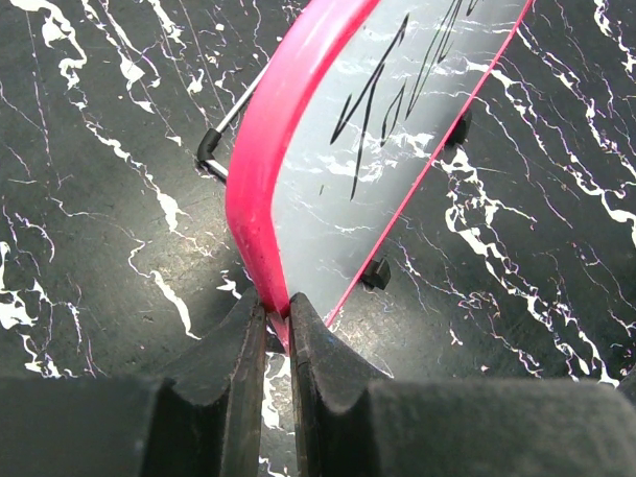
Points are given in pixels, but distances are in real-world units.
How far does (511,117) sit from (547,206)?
8.7 centimetres

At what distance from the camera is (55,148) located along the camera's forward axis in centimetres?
30.0

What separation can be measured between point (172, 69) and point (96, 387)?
34.8 cm

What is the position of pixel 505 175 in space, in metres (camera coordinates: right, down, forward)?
(0.165, -0.055, 0.412)

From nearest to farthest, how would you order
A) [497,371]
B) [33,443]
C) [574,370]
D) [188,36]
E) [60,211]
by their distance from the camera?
[33,443]
[60,211]
[188,36]
[497,371]
[574,370]

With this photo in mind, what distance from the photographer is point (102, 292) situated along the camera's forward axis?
294 millimetres

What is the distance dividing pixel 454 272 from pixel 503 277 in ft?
0.15

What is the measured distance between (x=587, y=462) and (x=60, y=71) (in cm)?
37.1

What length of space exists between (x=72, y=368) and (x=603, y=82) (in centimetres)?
53.7

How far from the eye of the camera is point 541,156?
0.43m

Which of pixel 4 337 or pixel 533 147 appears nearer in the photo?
pixel 4 337

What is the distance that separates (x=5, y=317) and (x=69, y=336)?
4.1 centimetres

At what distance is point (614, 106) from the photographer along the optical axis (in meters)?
0.47

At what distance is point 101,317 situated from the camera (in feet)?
0.95

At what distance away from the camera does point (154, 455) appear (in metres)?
0.03

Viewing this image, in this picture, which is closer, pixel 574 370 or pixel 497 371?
pixel 497 371

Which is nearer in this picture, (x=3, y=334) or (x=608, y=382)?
(x=3, y=334)

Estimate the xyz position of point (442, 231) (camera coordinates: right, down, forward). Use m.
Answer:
(0.102, -0.006, 0.382)

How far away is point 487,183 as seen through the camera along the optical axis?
1.326 feet

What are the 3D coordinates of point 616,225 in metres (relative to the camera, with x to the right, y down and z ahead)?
(0.278, -0.012, 0.440)

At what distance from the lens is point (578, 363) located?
40.0 centimetres

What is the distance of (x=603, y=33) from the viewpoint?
1.576 ft

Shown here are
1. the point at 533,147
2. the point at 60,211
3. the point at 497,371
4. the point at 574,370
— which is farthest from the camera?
the point at 533,147
